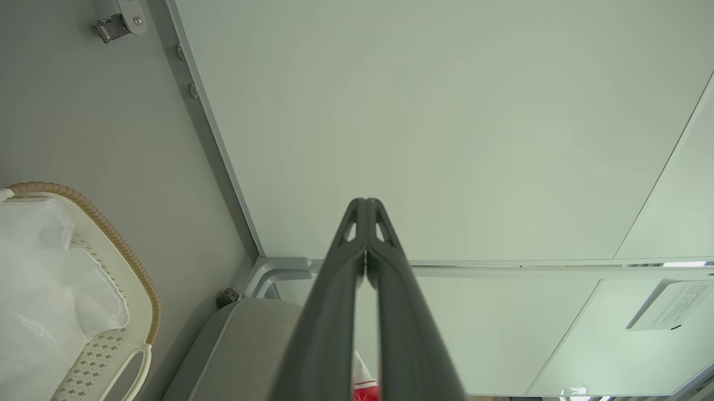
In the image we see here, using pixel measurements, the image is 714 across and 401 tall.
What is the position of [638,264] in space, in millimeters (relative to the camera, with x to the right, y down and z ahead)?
(933, 178, 855)

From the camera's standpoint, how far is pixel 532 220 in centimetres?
80.9

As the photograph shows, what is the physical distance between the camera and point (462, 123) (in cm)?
67.9

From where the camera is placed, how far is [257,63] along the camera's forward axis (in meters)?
0.637

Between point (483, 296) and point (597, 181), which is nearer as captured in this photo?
point (597, 181)

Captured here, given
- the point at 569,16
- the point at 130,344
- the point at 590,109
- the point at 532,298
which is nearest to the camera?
the point at 130,344

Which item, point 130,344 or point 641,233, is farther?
point 641,233

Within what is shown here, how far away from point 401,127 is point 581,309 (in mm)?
973

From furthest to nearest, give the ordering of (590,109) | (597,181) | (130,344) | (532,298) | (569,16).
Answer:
(532,298)
(597,181)
(590,109)
(569,16)
(130,344)

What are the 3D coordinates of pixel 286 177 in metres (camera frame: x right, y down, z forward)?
(-0.214, -0.101, 0.800)

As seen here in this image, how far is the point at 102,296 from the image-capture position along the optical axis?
0.406 metres

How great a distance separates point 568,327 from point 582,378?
0.474 meters

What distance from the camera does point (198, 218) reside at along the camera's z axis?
76.2 centimetres

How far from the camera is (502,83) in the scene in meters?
0.615

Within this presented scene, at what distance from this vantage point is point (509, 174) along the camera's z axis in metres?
0.737

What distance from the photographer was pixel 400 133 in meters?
0.713

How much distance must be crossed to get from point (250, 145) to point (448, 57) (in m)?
0.551

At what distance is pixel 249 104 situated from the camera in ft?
2.257

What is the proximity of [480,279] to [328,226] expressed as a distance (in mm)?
556

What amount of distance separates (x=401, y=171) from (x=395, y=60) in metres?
0.281

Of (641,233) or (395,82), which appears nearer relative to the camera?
(395,82)

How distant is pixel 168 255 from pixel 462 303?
0.959 metres

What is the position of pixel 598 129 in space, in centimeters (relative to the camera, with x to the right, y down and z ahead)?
(59.3, -20.3, 64.4)
